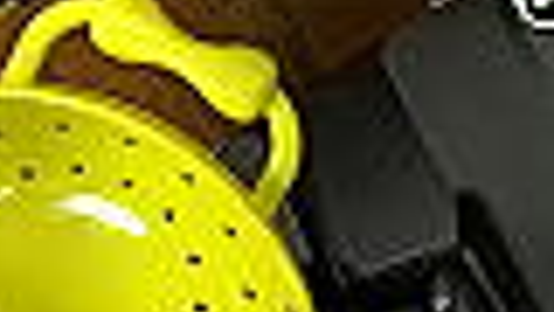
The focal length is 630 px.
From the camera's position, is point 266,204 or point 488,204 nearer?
point 266,204

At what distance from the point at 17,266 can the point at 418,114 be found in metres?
0.543

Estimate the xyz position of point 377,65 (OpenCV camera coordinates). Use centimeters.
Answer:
(11.0, -10.1, 70.0)

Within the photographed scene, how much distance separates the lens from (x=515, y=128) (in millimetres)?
606

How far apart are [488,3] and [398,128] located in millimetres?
161

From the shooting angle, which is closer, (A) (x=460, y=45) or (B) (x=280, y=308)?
(B) (x=280, y=308)

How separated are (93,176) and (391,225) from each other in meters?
0.600

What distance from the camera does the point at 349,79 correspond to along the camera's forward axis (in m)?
0.729

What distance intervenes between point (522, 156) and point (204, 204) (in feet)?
1.700

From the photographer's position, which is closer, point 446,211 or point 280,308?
point 280,308

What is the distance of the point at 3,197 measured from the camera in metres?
0.158

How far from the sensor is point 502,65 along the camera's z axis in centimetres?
60.4

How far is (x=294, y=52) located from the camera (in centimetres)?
104.2

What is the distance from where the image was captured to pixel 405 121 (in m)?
0.686

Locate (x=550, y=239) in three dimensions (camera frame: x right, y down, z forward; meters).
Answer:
(0.250, 0.076, 0.604)

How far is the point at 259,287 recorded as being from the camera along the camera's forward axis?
15.5 centimetres

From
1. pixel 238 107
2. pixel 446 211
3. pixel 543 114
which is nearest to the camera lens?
pixel 238 107

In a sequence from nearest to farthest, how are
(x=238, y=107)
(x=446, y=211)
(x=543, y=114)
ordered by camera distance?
(x=238, y=107) → (x=543, y=114) → (x=446, y=211)

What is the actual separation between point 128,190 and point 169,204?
1.2 centimetres

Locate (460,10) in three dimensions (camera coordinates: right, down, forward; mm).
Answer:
(176, -142, 614)

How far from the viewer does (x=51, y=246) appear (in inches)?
6.42

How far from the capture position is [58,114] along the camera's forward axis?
0.468 ft
